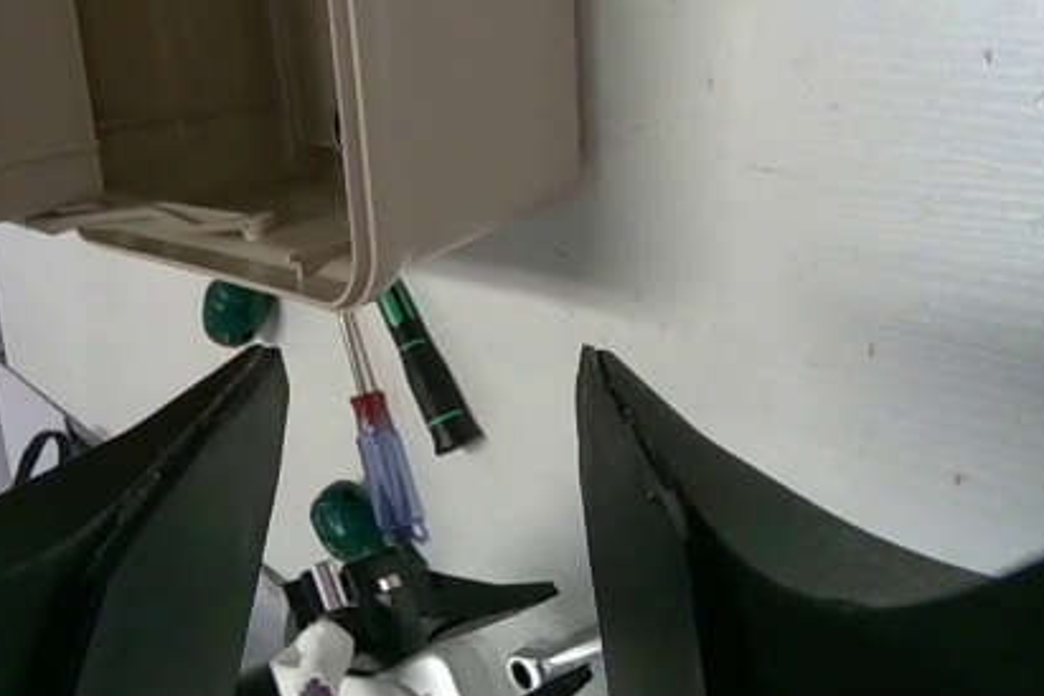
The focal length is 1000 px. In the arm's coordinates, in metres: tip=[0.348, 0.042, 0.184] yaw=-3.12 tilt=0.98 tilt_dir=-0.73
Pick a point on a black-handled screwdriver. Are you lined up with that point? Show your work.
Black-handled screwdriver: pixel (453, 425)
Where the gripper would land, going straight down: (932, 198)
Gap right in the image ≈ -0.182 m
Gap up in the image ≈ -0.129 m
Image right, in the arm's axes = (cos(yaw), sin(yaw)) = (cos(-3.12), sin(-3.12)) = (-1.000, -0.022)
Image up, in the arm's axes = (-sin(yaw), cos(yaw)) = (0.022, -1.000)
Move = gap right × image right + gap up × image up = -0.182 × (-1.000, -0.022) + (-0.129) × (0.022, -1.000) = (0.179, 0.133) m
New position = tip + move = (0.348, 0.042) + (0.179, 0.133) = (0.527, 0.175) m
Distance to move = √(0.179² + 0.133²) = 0.223 m
Lined up (within 0.02 m)? 0.223 ≥ 0.02, so no
